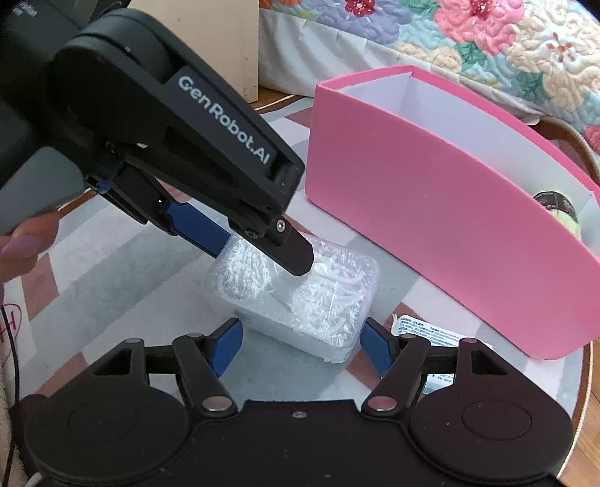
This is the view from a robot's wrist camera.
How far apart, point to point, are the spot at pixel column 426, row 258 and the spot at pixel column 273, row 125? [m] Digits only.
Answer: 0.259
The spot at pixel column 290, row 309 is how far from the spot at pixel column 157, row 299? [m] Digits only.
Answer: 0.116
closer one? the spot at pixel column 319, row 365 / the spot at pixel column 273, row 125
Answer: spot at pixel column 319, row 365
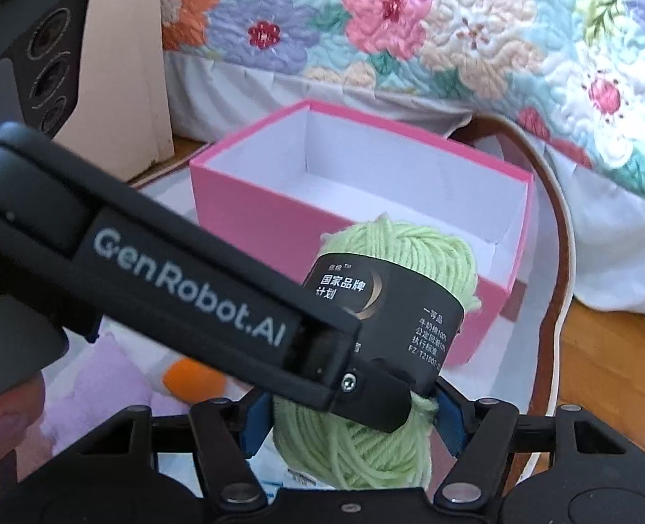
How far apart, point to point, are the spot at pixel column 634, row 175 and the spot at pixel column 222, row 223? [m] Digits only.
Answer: 0.414
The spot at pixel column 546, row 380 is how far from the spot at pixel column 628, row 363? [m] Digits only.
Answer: 0.142
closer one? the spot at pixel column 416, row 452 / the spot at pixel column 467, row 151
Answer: spot at pixel column 416, row 452
